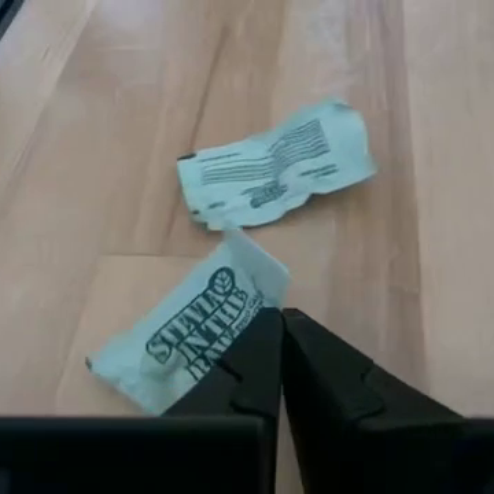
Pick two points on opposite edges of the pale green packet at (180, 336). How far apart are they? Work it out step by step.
Actual size ≈ 5.2 cm
Edge pixels: (121, 392), (268, 255)
Size in the image = sqrt((268 - 121)^2 + (392 - 255)^2) = 201 px
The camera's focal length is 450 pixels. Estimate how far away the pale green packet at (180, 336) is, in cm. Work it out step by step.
Depth = focal length * actual size / size in the image = 450 * 5.2 / 201 = 11.6 cm
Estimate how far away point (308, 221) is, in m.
0.13
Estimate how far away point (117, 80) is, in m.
0.18
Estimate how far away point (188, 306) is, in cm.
11.8
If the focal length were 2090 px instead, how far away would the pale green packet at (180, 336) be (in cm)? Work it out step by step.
Depth = focal length * actual size / size in the image = 2090 * 5.2 / 201 = 54.1 cm
